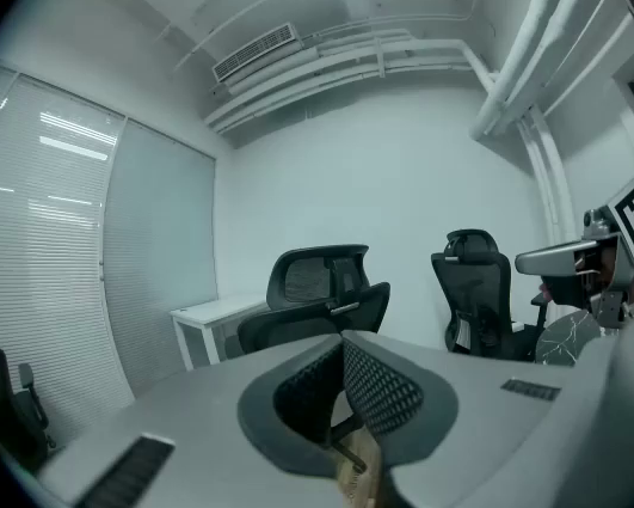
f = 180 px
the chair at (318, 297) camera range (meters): 0.5
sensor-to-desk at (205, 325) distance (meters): 1.1
